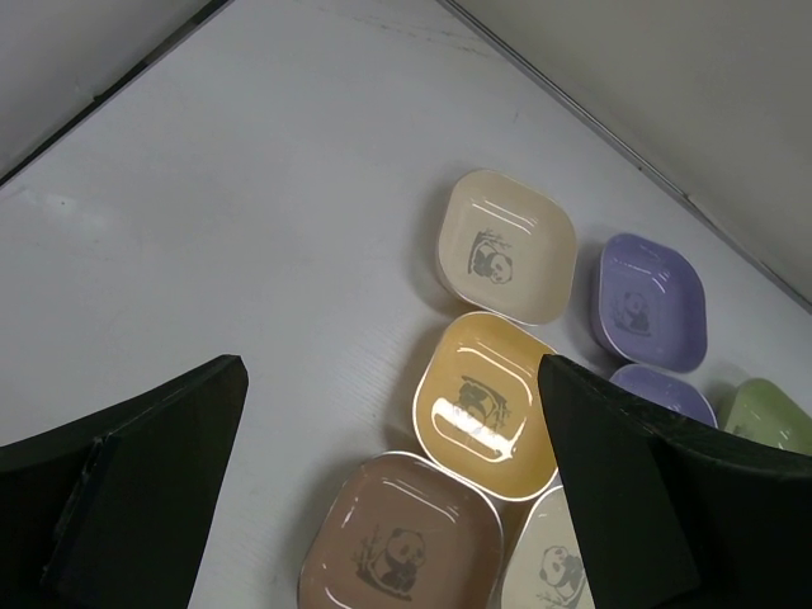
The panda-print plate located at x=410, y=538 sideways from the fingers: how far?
0.7 cm right
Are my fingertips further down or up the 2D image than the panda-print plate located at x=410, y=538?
up
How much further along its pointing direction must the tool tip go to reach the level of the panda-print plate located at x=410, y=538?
roughly 2.6 cm
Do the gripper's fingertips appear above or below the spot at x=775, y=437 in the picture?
above
